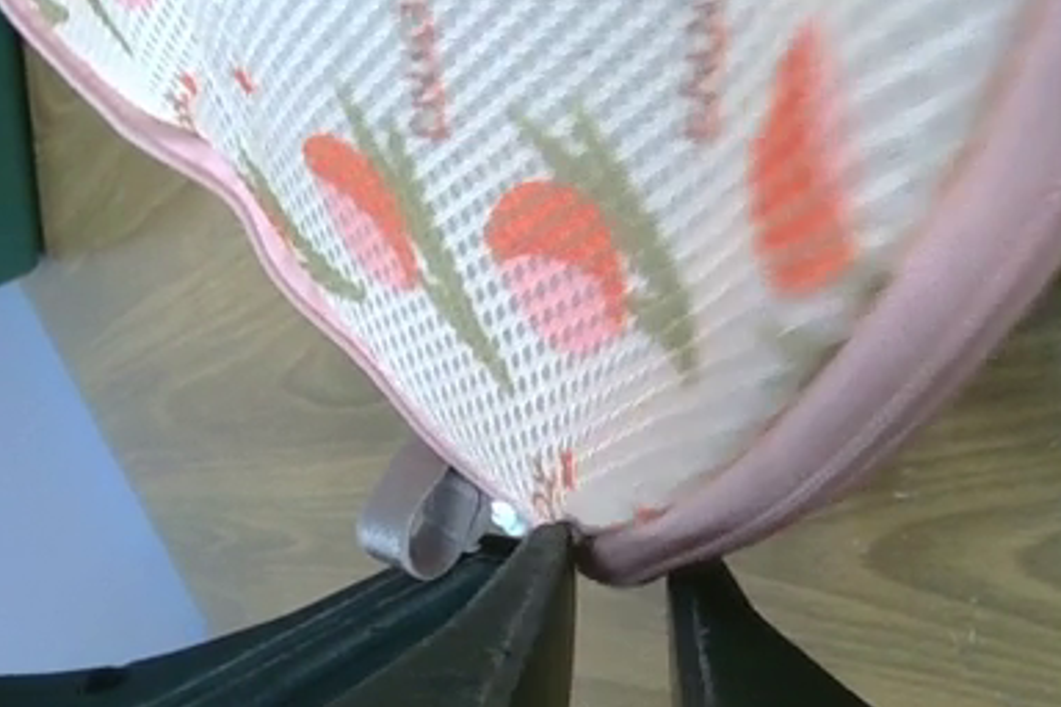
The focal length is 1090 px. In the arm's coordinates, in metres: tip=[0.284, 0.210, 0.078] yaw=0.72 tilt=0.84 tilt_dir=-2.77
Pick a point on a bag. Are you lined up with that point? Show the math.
Bag: pixel (664, 92)
Spot straight below the gripper: (618, 552)
Offset right in the picture ~ 0.000 m
Offset up in the picture ~ 0.062 m
Picture right, in the arm's axes = (cos(yaw), sin(yaw)) = (cos(0.72), sin(0.72)) = (0.752, 0.659)
Picture up, in the arm's axes = (-sin(yaw), cos(yaw)) = (-0.659, 0.752)
Move = offset right * picture right + offset up * picture up = 0.000 * (0.752, 0.659) + 0.062 * (-0.659, 0.752) = (-0.041, 0.047) m
Goal = tip + move = (0.284, 0.210) + (-0.041, 0.047) = (0.243, 0.257) m
Distance to move = sqrt((-0.041)**2 + 0.047**2) = 0.062 m
Lined up (within 0.02 m)? 0.062 >= 0.02, so no
